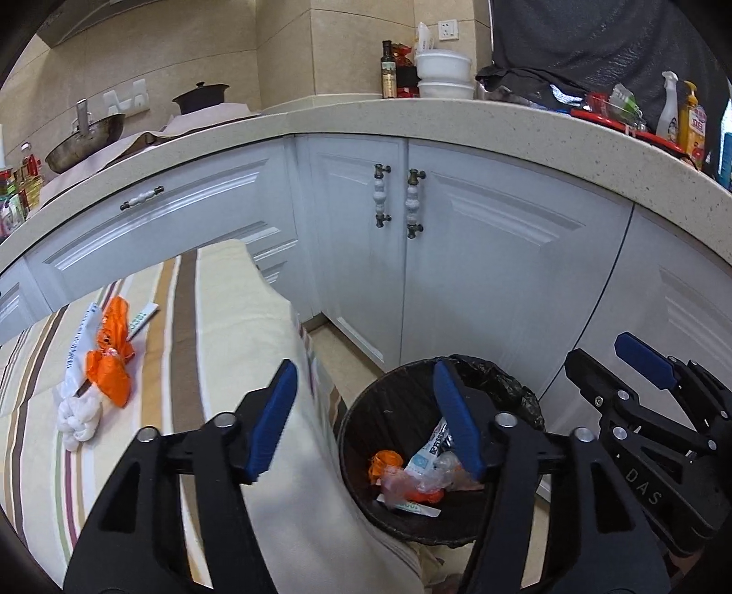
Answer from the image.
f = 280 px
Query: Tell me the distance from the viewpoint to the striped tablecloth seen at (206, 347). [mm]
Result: 209 millimeters
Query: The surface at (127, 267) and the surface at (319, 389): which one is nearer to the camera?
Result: The surface at (319, 389)
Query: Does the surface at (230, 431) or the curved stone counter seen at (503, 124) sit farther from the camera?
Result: The curved stone counter seen at (503, 124)
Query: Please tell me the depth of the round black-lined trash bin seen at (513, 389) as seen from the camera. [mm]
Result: 343 millimeters
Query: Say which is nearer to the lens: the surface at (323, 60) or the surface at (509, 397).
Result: The surface at (509, 397)
